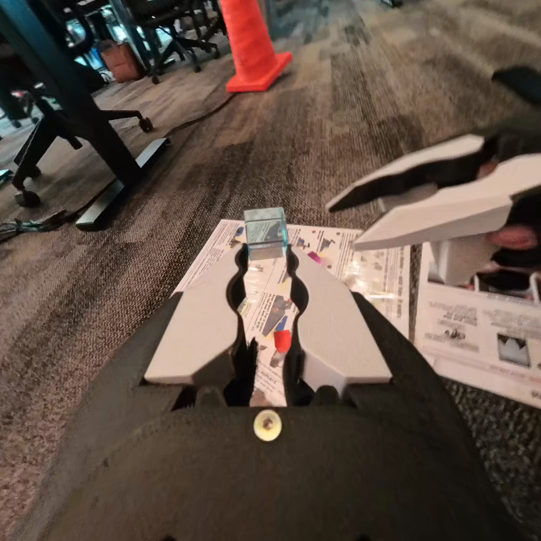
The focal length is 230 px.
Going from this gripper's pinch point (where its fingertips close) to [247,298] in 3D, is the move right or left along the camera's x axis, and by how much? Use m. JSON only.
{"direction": "left", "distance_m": 0.044}

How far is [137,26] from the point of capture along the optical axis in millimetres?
1766

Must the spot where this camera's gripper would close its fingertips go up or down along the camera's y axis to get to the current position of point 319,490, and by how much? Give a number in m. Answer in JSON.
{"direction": "down", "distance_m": 0.055}

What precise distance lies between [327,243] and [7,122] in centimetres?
382.4

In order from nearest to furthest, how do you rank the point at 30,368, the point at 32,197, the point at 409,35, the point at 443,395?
1. the point at 443,395
2. the point at 30,368
3. the point at 32,197
4. the point at 409,35

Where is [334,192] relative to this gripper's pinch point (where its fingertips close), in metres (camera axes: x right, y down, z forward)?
(0.158, -0.180, 0.413)

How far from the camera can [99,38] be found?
279.5cm

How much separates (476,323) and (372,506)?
0.388 m

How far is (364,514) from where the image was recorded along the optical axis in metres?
0.039

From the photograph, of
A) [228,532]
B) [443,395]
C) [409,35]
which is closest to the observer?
[228,532]

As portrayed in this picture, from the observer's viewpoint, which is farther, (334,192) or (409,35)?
(409,35)

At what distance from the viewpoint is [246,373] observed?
1.118 ft

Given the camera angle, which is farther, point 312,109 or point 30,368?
point 312,109

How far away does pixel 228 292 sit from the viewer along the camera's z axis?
3.72 inches

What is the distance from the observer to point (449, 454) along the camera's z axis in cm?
4.9

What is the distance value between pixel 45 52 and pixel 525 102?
4.144ft

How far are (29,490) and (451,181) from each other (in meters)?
0.612

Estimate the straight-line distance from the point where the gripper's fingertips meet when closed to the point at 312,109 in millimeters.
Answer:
1000

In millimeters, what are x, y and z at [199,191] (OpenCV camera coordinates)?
(-224, -250, 715)

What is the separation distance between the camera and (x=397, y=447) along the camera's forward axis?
47 mm

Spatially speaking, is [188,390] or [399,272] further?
[399,272]

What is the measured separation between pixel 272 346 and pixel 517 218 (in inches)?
12.59

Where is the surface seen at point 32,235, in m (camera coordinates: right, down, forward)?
(-0.820, -0.119, 0.781)

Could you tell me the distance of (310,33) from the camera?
6.252ft

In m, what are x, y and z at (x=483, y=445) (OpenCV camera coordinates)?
(0.231, 0.190, 0.246)

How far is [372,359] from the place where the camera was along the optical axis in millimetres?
68

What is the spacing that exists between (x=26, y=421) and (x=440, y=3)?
2832mm
